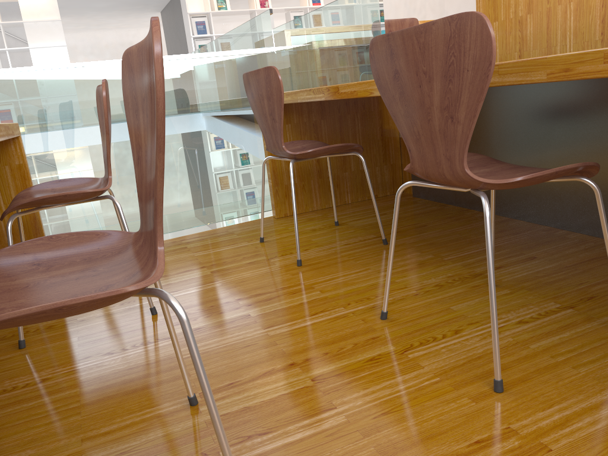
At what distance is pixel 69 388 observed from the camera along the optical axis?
1.20 metres

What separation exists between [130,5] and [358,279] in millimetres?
8672

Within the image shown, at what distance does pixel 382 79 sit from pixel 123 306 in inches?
42.6

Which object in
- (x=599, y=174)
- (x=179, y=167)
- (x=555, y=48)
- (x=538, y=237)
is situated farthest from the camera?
(x=179, y=167)

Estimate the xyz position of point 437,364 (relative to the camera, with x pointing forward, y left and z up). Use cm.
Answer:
(112, -28, -29)

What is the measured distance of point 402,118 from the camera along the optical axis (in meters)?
1.15

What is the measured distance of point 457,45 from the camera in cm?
92

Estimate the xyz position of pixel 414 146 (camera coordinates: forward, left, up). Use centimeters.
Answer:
(115, -24, 18)

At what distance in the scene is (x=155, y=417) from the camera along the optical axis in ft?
3.45

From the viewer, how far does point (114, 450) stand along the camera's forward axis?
962 mm

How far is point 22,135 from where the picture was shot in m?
2.11

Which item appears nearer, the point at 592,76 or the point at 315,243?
the point at 592,76

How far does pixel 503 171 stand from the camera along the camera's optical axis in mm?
1200

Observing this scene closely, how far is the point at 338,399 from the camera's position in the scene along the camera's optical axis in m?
1.04

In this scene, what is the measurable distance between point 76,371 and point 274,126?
1.04m

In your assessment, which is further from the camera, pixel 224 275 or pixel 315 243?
pixel 315 243

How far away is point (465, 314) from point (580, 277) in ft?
1.33

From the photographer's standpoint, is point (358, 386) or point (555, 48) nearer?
point (358, 386)

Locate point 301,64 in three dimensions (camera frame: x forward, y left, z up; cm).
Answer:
(263, 1, 82)

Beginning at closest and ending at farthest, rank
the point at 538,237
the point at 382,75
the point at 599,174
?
the point at 382,75 → the point at 599,174 → the point at 538,237

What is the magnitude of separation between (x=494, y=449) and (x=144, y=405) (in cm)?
69

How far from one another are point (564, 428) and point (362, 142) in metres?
2.04

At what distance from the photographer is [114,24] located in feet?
34.3
